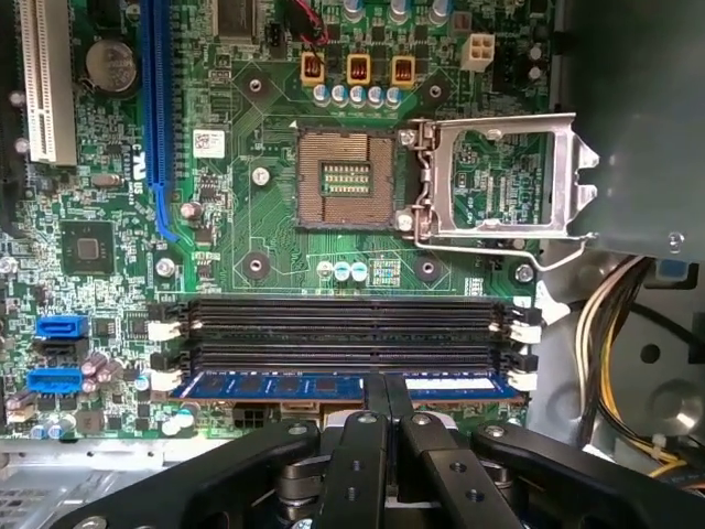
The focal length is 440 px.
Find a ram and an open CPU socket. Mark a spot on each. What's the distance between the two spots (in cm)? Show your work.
Ram: pixel (274, 387), depth ~ 17.5 cm
Open CPU socket: pixel (347, 176), depth ~ 18.4 cm
Difference across the image ~ 9.1 cm
Depth difference = 18.4 - 17.5 = 0.9 cm
Distance = sqrt(difference across the image**2 + depth difference**2) = sqrt(9.1**2 + 0.9**2) = 9.1 cm
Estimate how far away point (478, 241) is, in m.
0.188
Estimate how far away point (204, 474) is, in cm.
8.8
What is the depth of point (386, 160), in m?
0.183
